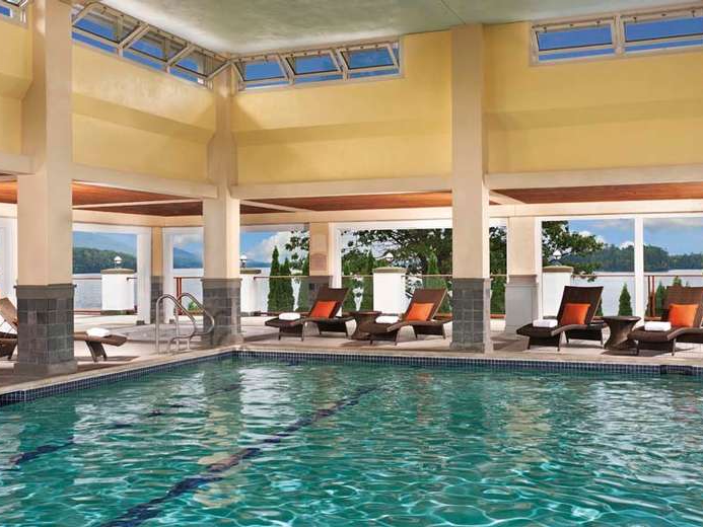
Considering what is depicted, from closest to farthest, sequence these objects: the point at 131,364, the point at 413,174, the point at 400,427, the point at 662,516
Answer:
the point at 662,516 < the point at 400,427 < the point at 131,364 < the point at 413,174

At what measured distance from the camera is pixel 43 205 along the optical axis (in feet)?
35.7

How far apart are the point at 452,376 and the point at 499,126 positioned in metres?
4.45

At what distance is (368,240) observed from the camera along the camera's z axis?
36.4 metres

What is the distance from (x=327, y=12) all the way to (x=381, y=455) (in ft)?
24.7

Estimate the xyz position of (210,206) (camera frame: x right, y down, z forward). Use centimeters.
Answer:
(-267, -109, 1534)

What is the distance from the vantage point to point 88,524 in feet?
17.7

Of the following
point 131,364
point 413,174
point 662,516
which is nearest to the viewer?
point 662,516

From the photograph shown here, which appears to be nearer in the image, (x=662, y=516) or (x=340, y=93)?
(x=662, y=516)

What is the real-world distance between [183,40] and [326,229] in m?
7.81

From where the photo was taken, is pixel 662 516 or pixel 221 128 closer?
pixel 662 516

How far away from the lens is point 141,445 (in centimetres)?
762

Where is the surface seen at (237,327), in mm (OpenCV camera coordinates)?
(-2162, 1226, 15409)

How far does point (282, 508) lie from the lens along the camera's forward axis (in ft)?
19.1

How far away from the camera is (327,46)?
14.2m

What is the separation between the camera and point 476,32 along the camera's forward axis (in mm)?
13227

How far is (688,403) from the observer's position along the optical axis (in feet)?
31.6

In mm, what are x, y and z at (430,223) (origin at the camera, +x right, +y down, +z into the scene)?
(1922, -974, 19781)

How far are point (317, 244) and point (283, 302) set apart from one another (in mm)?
2738

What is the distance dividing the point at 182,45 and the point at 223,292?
15.0 feet

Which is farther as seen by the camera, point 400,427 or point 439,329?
point 439,329

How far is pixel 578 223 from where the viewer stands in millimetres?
40003

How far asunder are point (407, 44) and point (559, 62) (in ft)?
8.42
